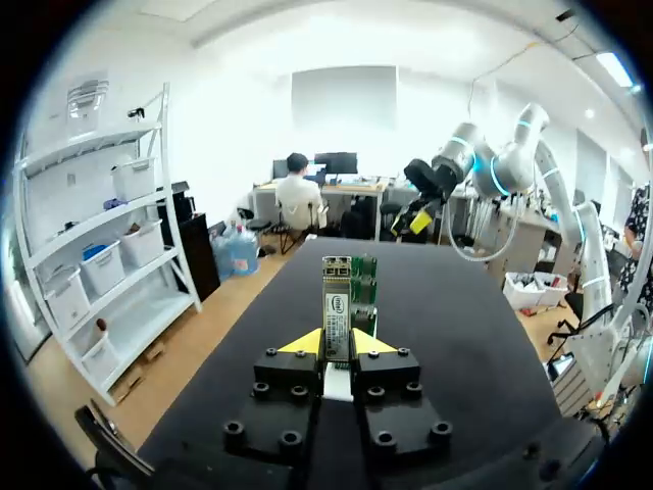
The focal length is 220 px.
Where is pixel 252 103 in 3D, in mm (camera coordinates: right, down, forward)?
(-1209, -2104, 2397)

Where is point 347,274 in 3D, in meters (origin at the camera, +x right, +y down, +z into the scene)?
(0.006, 0.014, 0.119)

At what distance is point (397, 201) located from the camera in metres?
2.841

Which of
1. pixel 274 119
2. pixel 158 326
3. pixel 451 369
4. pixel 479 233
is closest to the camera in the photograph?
pixel 451 369

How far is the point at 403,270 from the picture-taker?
0.641 metres

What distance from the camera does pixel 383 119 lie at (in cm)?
259.3

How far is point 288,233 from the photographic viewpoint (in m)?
2.920

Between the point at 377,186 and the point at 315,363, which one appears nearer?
the point at 315,363

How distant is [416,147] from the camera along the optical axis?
2650 mm

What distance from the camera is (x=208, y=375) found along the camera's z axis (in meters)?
0.284

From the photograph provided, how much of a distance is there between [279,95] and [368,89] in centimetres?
146.3

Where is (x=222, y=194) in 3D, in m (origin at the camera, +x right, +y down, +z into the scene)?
(-1.384, -0.673, 2.300)

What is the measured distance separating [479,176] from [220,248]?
204.8 centimetres

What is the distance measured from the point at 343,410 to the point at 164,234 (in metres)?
1.742

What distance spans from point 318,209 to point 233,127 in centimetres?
160.7

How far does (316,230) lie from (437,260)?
6.558 feet

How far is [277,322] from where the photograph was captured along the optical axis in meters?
0.437

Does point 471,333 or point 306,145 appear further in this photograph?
point 306,145

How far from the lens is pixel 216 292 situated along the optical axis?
68.51 inches

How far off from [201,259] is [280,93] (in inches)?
114.17

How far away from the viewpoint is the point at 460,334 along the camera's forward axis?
0.379 metres

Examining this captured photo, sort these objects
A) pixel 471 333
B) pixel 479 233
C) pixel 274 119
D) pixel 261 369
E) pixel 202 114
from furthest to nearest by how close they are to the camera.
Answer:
pixel 274 119 → pixel 479 233 → pixel 202 114 → pixel 471 333 → pixel 261 369

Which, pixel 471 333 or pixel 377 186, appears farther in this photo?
pixel 377 186
